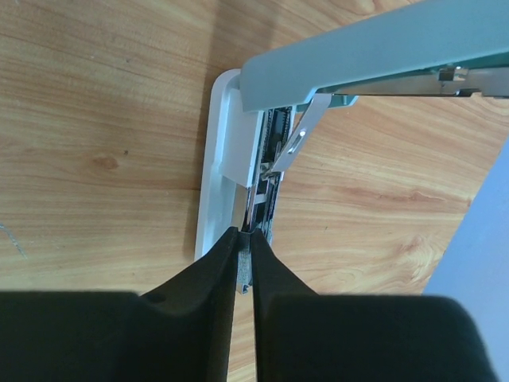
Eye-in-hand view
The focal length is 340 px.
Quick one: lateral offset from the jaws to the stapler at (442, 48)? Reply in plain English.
Centering the tool tip on the stapler at (442, 48) calls for a sideways translation of 4.6 cm right.
